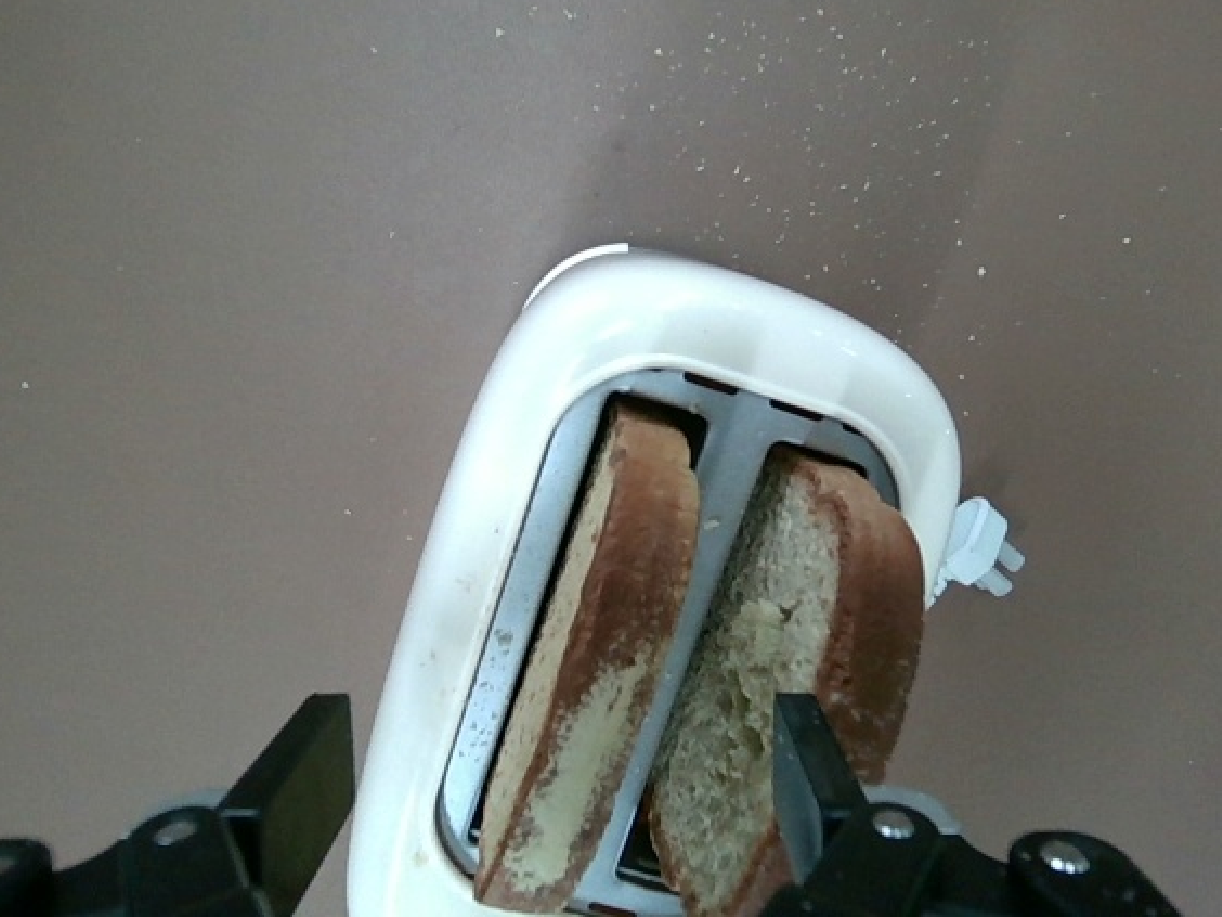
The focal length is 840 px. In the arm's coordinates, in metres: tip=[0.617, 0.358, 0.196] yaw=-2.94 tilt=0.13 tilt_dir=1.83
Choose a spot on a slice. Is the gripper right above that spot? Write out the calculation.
Slice: at (588, 690)
Going straight down, the gripper lands at: (564, 723)
Offset right in the picture ≈ 0.006 m
Offset up in the picture ≈ 0.017 m
Picture right, in the arm's axes = (cos(yaw), sin(yaw)) = (cos(-2.94), sin(-2.94)) = (-0.980, -0.200)
Picture up, in the arm's axes = (-sin(yaw), cos(yaw)) = (0.200, -0.980)
Move = offset right · picture right + offset up · picture up = 0.006 · (-0.980, -0.200) + 0.017 · (0.200, -0.980) = (-0.002, -0.018) m
Target = tip + move = (0.617, 0.358) + (-0.002, -0.018) = (0.615, 0.340) m
Length of the move = √((-0.002)² + (-0.018)²) = 0.018 m
Lined up (within 0.02 m)? 0.018 < 0.02, so yes
